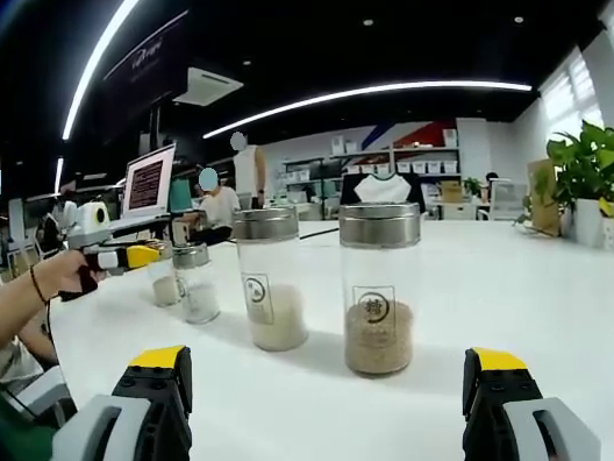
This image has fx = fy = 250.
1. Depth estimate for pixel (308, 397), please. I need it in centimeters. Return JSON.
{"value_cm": 13.6}
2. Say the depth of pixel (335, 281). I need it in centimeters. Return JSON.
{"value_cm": 36.3}
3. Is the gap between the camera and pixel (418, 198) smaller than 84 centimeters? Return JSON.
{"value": false}
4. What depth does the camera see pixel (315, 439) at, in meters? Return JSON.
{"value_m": 0.099}
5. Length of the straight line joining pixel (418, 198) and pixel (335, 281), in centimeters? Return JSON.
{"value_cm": 105.8}
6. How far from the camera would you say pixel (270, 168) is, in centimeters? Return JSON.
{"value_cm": 575.3}
